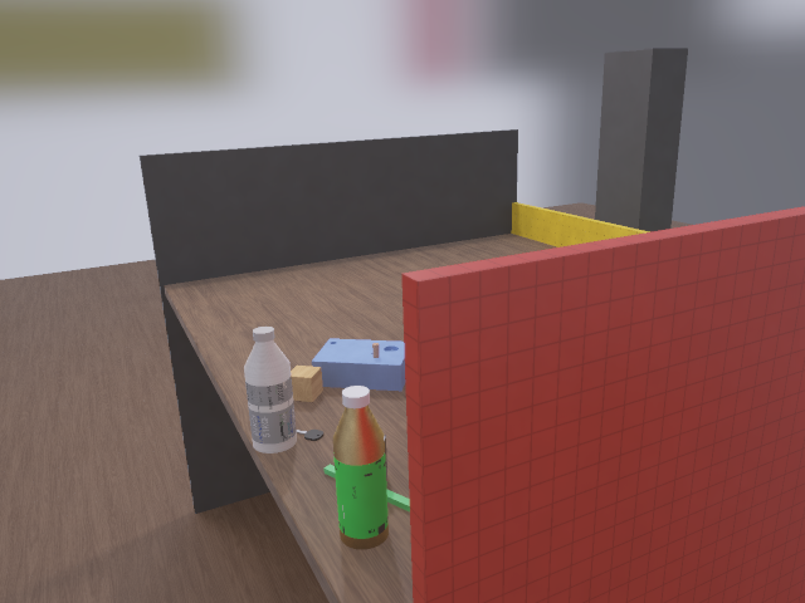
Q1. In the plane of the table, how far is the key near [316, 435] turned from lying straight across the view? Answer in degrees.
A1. 26

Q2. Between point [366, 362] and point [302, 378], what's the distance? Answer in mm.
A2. 116

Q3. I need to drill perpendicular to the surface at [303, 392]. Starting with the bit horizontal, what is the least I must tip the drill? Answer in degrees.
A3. 0

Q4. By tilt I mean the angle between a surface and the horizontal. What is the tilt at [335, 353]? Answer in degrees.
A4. 0

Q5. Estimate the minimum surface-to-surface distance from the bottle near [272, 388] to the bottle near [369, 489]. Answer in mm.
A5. 203

